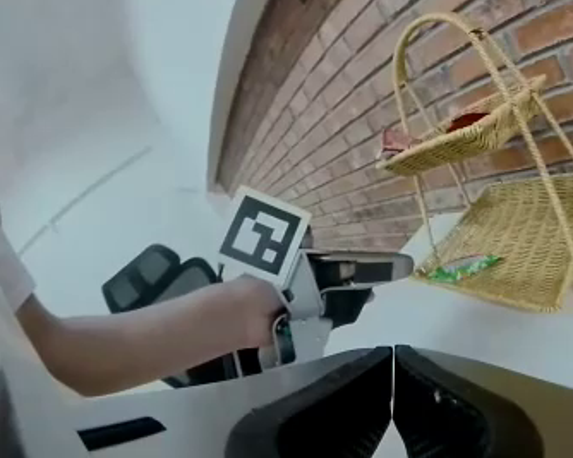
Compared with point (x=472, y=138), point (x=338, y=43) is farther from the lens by 35 centimetres.
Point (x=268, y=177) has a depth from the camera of 143 centimetres.
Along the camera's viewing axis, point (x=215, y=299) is 24 centimetres out.
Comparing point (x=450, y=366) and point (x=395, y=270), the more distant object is point (x=395, y=270).
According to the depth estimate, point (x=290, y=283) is 21 centimetres from the camera.
